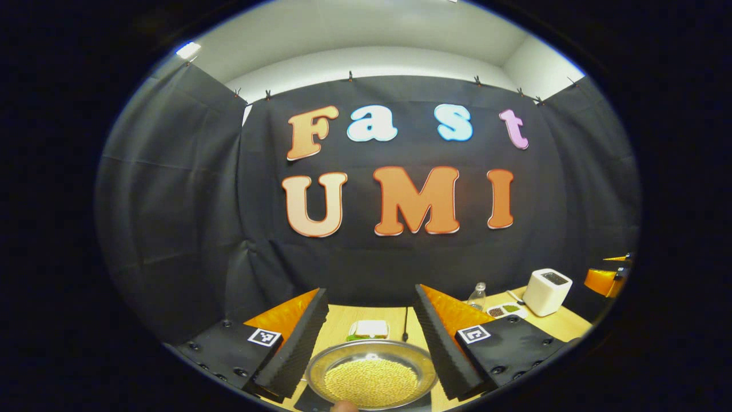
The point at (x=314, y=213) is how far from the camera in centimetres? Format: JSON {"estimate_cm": 74.2}
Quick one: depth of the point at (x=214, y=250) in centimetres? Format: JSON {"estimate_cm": 60.2}
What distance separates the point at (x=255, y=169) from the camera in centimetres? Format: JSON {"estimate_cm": 81.4}
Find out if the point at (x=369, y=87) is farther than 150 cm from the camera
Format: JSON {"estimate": false}
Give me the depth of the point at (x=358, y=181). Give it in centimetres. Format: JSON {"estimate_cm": 70.3}
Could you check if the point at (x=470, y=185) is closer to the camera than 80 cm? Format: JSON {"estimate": true}
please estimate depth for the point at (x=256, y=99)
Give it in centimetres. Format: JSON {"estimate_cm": 86.3}
